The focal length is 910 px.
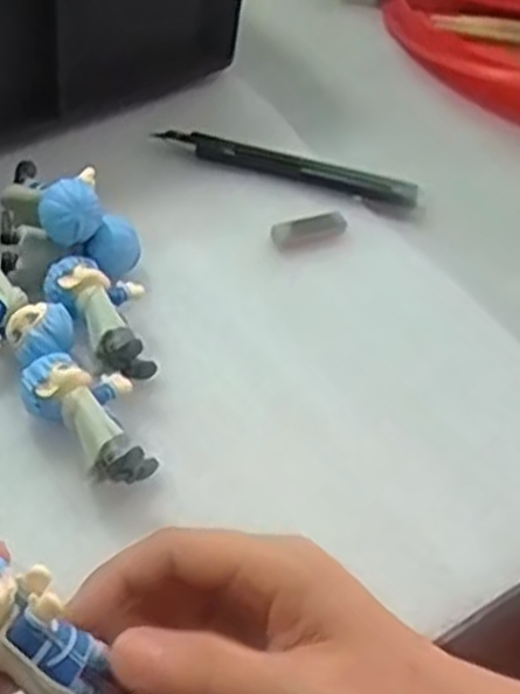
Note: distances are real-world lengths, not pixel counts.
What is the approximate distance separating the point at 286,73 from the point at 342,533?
321 mm

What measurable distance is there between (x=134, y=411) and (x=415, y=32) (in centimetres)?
35.0

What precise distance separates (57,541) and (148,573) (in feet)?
0.257

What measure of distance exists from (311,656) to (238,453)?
124 millimetres

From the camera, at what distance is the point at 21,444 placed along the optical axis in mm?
354

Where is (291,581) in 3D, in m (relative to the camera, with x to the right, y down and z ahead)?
(0.009, 0.069, 0.267)

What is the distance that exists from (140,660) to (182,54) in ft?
1.211

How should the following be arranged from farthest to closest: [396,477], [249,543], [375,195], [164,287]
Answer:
[375,195]
[164,287]
[396,477]
[249,543]

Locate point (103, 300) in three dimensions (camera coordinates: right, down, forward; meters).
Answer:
(-0.066, -0.019, 0.377)

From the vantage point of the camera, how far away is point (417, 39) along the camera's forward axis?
23.39 inches

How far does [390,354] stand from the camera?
42.1 cm

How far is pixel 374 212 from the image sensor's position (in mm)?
477

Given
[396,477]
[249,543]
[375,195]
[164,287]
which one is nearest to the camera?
[249,543]

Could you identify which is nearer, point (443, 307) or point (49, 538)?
point (49, 538)

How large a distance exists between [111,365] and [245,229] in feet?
0.401

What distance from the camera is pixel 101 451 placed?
1.083 feet

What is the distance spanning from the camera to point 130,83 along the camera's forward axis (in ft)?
1.635

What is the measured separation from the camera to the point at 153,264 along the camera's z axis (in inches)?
17.00

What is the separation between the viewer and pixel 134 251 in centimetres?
41.4

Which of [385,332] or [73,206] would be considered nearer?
[73,206]

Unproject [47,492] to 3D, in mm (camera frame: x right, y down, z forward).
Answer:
(-83, 57, 344)

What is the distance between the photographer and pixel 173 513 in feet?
1.141

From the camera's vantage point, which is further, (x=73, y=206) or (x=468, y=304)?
(x=468, y=304)
